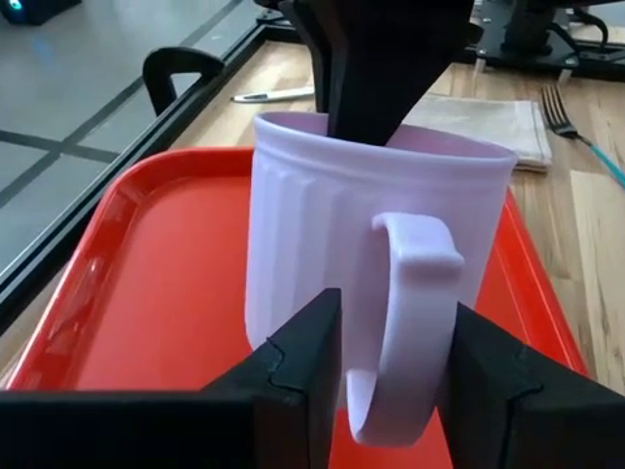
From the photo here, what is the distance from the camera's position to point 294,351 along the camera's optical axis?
7.2cm

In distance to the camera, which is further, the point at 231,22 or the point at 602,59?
the point at 231,22

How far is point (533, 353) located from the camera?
0.219ft

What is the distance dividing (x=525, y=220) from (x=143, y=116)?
2.22 m

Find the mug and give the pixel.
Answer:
(371,223)

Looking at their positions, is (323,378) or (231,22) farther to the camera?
(231,22)

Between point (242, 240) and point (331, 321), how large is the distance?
29.3 centimetres

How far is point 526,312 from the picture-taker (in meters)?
0.30

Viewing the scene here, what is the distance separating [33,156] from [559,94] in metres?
2.24

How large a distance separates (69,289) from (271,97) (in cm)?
32.6

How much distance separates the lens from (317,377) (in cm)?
6.8

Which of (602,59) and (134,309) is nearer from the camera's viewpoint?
(134,309)

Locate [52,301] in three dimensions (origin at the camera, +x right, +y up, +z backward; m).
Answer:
(-0.182, -0.047, -0.310)

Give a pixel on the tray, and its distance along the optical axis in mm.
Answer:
[163,300], 334 mm

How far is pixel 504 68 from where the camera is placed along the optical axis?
0.55 metres

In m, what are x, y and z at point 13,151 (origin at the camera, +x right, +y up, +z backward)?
(-1.397, 0.388, -2.091)

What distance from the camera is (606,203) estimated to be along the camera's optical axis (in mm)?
373

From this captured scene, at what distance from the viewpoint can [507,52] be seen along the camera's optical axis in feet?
1.77

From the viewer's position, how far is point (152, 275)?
351 millimetres
